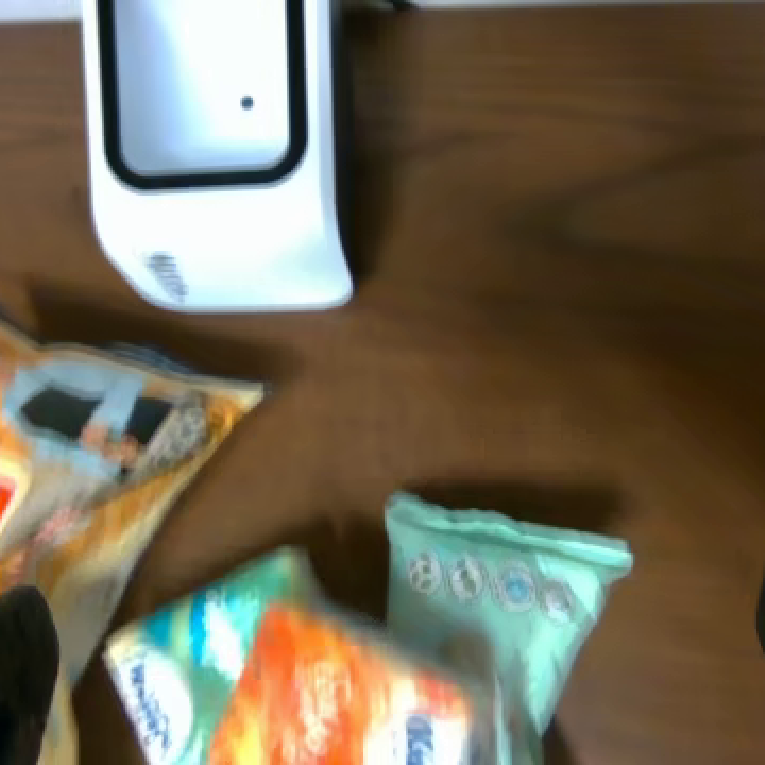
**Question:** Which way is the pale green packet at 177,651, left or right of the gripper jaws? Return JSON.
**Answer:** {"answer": "left"}

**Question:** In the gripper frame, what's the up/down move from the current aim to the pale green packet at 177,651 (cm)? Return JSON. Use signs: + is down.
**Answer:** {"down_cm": 10.6}

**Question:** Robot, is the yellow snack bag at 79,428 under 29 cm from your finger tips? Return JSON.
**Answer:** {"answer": true}

